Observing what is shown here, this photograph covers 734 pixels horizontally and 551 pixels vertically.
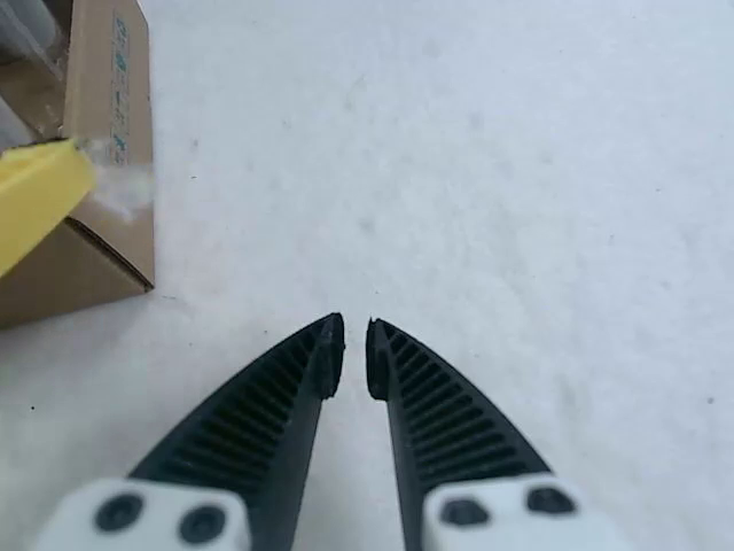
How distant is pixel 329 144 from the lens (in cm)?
24.3

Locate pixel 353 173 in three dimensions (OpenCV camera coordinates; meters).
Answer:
(-0.010, -0.046, 0.234)

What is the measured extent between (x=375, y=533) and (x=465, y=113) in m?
0.18

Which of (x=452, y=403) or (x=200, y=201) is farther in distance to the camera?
(x=200, y=201)

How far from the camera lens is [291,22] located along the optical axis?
28.9cm

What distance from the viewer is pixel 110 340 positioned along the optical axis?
20.9 cm

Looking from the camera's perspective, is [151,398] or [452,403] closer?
[452,403]

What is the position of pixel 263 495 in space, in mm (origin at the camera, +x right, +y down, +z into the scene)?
(-19, 37, 87)

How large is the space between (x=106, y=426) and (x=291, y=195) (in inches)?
4.63

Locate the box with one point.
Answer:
(98, 137)

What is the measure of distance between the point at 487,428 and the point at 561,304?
4.29 inches

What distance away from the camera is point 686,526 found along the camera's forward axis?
0.521 feet

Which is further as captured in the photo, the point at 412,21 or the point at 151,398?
the point at 412,21

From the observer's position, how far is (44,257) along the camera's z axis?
0.18 m

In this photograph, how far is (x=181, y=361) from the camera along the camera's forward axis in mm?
202

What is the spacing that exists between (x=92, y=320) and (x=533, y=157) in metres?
0.20

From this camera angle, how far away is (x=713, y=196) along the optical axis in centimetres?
21.0

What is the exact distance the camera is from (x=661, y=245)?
203 millimetres
